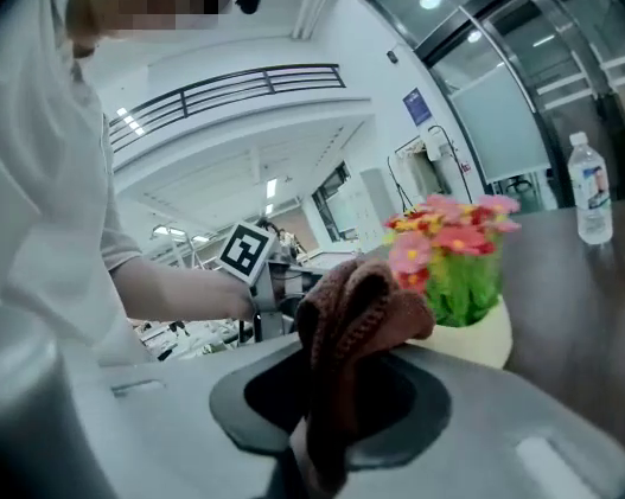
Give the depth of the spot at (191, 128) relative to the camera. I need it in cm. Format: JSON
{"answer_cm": 171.2}
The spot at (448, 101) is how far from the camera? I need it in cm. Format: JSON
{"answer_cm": 148.9}
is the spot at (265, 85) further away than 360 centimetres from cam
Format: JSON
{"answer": false}
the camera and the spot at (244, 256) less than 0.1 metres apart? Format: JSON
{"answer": false}
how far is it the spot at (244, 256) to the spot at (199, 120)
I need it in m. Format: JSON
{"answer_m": 2.536}
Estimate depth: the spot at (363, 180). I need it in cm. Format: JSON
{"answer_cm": 284.6}
